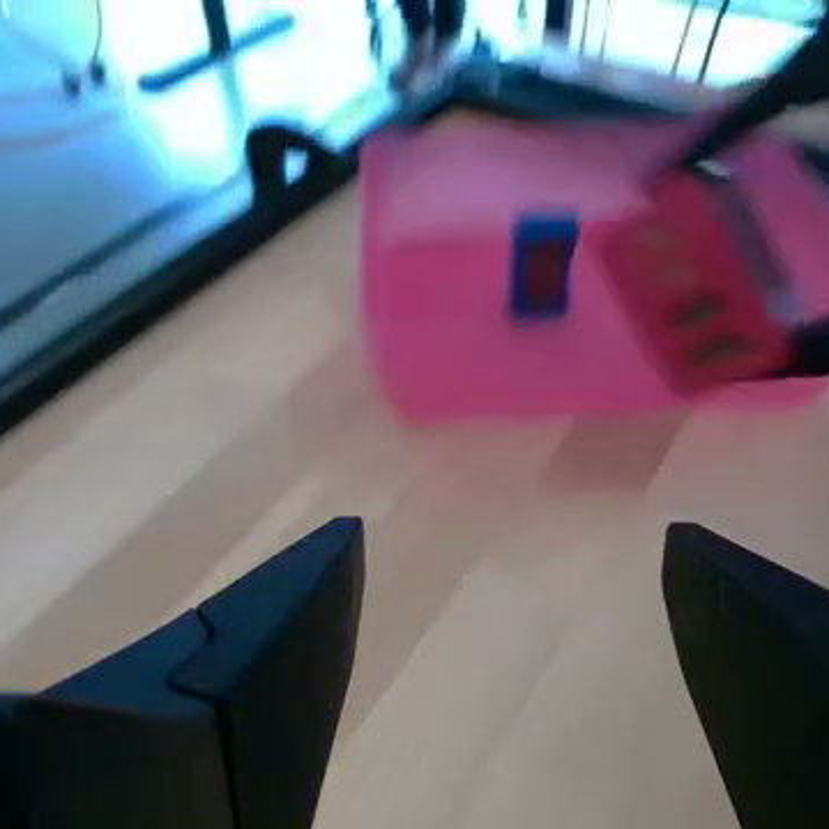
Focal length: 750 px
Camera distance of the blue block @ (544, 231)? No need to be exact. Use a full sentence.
The range from the camera to the blue block @ (544, 231) is 0.39 m.
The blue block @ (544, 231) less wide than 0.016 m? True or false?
false
